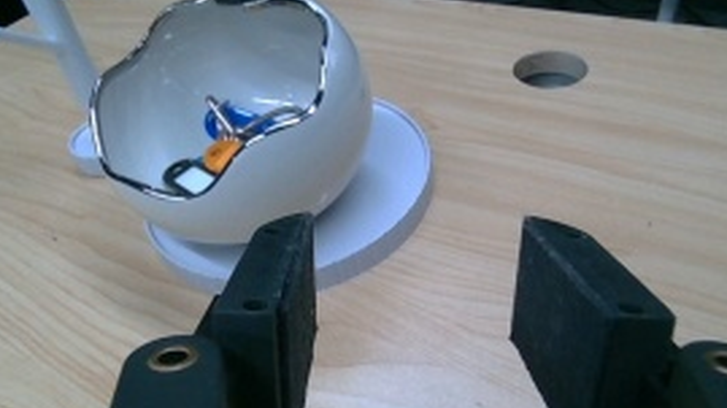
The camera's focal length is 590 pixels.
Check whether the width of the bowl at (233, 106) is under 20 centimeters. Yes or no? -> Yes
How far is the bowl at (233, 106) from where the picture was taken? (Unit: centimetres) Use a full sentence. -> The z-distance from the camera to the bowl at (233, 106) is 34.6 centimeters.
